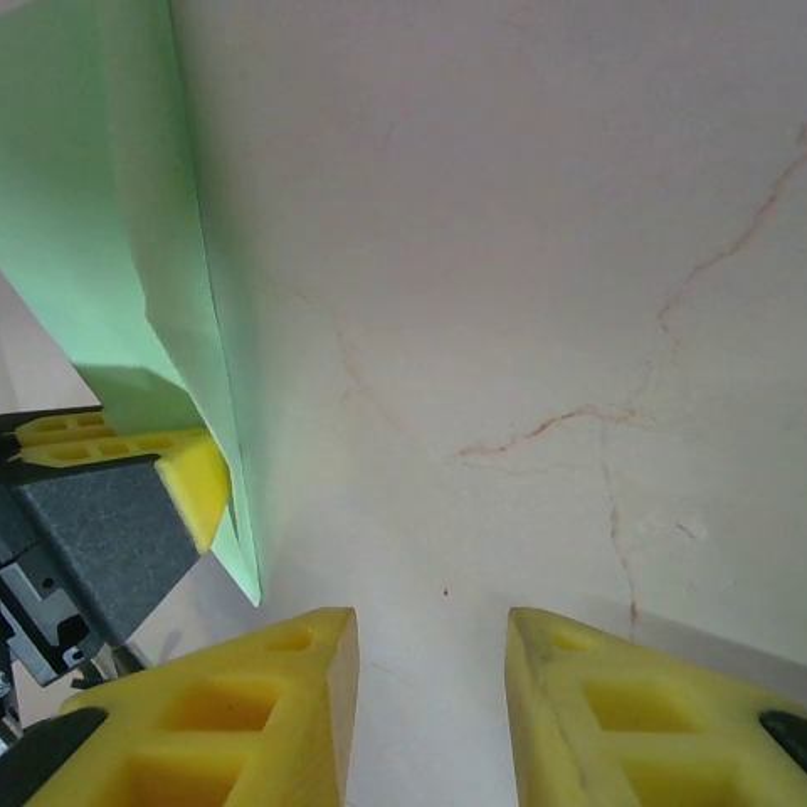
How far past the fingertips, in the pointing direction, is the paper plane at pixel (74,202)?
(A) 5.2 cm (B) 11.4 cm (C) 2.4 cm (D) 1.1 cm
B
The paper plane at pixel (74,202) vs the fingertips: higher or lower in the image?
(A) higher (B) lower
A
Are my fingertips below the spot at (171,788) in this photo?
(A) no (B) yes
A
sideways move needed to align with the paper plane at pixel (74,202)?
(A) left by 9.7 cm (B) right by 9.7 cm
A
